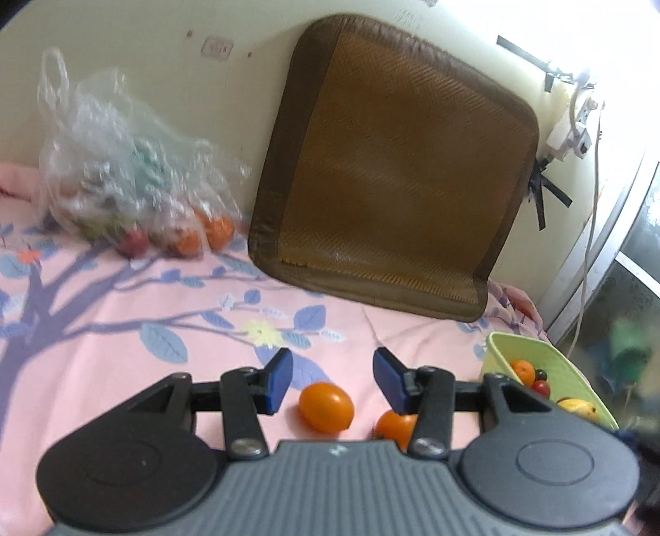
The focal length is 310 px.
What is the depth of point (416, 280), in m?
0.422
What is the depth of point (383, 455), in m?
0.056
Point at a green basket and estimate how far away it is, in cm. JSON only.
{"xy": [569, 373], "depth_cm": 29.8}
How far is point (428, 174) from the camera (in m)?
0.364
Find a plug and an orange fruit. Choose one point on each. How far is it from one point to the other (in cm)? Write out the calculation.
Plug: at (571, 136), depth: about 32.6 cm
Orange fruit: at (326, 407), depth: about 16.8 cm
Difference across the image: about 46.8 cm
Depth difference = 32.6 - 16.8 = 15.8 cm
Total distance = sqrt(difference across the image^2 + depth difference^2) = sqrt(46.8^2 + 15.8^2) = 49.4 cm
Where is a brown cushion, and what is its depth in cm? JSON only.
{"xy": [396, 169], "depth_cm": 35.3}
